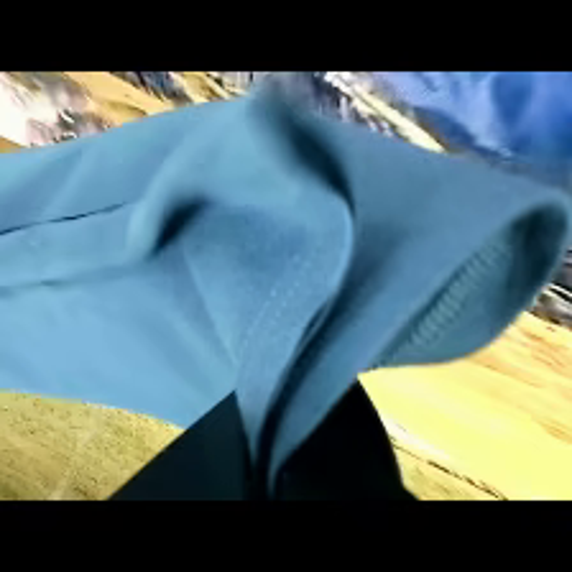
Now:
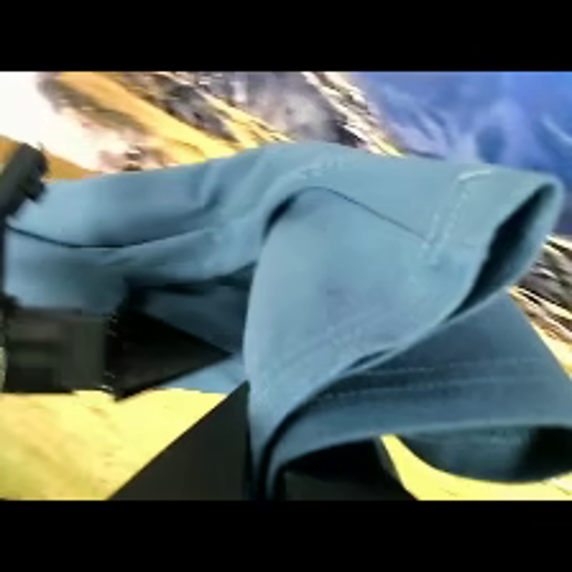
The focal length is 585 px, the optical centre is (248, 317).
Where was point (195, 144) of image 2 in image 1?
[138, 107]
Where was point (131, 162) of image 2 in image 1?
[66, 131]
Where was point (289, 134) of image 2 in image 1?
[250, 88]
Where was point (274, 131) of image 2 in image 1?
[231, 86]
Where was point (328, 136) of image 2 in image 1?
[297, 90]
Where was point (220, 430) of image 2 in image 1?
on the gripper
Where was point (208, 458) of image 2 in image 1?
on the gripper
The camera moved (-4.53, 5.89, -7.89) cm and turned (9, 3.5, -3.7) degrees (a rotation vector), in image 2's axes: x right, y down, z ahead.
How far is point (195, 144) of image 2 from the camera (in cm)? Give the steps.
In image 1: (138, 107)
Lens distortion: small
With the camera's turn undone = (138, 107) rotated by (-9, -3.5, 3.7) degrees = (117, 197)
Disparity in x = 117 - 195 = -78 px
Pixels from centre = 117 - 248 = -131 px
Depth = (focal length * move right - pixels from centre * move ahead) / disparity = (585 * (-4.53) - (-131) * (-7.89)) / (-78) = (-2650.05 - 1033.59) / (-78) = -3683.64 / (-78) = 47.2 cm
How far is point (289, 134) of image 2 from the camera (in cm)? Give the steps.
In image 1: (250, 88)
Lens distortion: small
With the camera's turn undone = (250, 88) rotated by (-9, -3.5, 3.7) degrees = (226, 188)
Disparity in x = 226 - 289 = -63 px
Pixels from centre = 226 - 248 = -22 px
Depth = (focal length * move right - pixels from centre * move ahead) / disparity = (585 * (-4.53) - (-22) * (-7.89)) / (-63) = (-2650.05 - 173.58) / (-63) = -2823.63 / (-63) = 44.8 cm
